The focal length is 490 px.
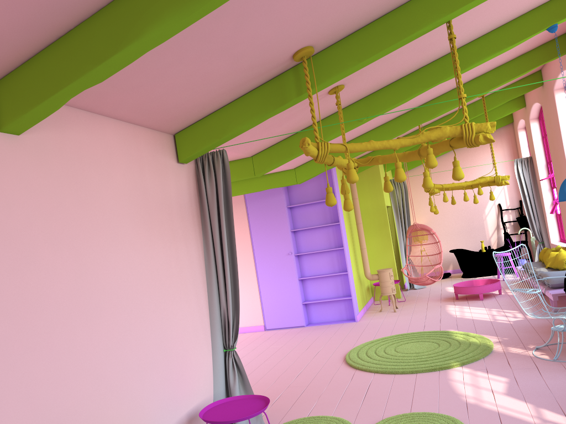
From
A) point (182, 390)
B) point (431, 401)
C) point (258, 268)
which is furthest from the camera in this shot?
point (258, 268)

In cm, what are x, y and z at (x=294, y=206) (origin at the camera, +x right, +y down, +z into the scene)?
(22, -22, 946)

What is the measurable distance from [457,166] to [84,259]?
3060 millimetres

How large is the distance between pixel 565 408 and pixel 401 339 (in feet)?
10.0

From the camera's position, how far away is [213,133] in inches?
182

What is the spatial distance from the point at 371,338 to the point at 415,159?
147 inches

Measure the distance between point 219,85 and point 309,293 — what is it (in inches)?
243

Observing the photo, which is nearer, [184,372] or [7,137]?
[7,137]

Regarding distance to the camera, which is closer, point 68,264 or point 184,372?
point 68,264

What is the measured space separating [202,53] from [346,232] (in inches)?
255

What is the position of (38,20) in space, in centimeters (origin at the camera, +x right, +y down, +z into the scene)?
(-124, -101, 250)

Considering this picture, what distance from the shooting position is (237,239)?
982cm

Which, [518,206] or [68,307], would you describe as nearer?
[68,307]

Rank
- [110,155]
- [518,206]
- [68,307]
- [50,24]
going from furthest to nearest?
[518,206]
[110,155]
[68,307]
[50,24]

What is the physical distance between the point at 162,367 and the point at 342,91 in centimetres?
354

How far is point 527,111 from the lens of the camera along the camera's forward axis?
1104 centimetres

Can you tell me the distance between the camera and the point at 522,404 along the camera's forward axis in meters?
4.33

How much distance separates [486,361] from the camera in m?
5.65

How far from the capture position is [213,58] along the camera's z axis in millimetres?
3622

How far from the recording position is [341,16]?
3.82m

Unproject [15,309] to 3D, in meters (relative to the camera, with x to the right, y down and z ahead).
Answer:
(-1.50, 0.52, 2.75)

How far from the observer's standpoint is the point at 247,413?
3.97 m

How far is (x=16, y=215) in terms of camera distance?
9.38ft
